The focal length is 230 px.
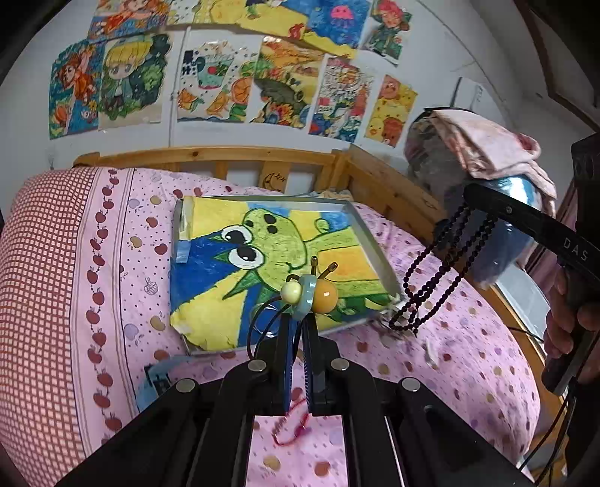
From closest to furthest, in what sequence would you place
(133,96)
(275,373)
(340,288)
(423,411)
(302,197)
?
1. (423,411)
2. (275,373)
3. (340,288)
4. (302,197)
5. (133,96)

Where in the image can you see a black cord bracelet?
(306,294)

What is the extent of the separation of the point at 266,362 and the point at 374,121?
1.198 meters

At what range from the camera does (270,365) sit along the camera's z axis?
81 mm

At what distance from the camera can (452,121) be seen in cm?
43.1

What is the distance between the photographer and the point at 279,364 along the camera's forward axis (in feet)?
0.270

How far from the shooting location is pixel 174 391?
6.1 cm

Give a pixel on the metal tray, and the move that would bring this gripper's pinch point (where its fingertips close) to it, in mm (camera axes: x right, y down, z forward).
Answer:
(375, 247), offset (153, -62, 304)

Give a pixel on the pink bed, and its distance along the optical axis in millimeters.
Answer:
(112, 262), 234 millimeters

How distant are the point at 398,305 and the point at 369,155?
740 mm

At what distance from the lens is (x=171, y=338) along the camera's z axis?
0.239 metres

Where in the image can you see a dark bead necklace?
(431, 284)

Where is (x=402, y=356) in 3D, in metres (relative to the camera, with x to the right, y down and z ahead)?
(0.164, 0.146, 0.308)

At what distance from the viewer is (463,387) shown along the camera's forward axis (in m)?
0.237

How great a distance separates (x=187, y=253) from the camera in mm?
297

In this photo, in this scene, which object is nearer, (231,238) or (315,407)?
(315,407)

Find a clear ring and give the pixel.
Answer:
(262,318)

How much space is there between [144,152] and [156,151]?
0.141ft

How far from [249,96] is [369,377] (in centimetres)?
91.1

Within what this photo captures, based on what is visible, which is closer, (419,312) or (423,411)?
(423,411)

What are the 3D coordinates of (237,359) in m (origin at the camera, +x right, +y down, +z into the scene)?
(-0.072, 0.119, 0.256)

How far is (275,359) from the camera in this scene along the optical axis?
0.086 m

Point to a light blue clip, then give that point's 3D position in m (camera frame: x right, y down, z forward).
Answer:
(157, 378), at (-0.136, 0.115, 0.175)
